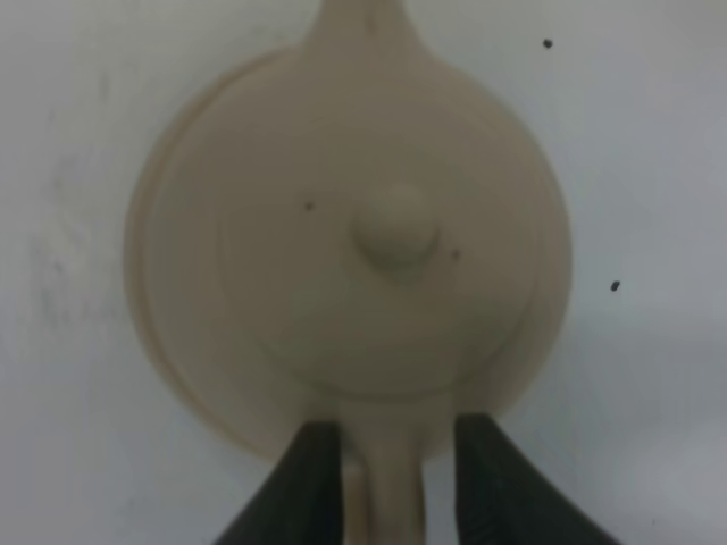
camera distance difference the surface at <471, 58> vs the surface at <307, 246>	4.7 centimetres
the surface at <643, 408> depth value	20.4 centimetres
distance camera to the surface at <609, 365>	20.3 centimetres
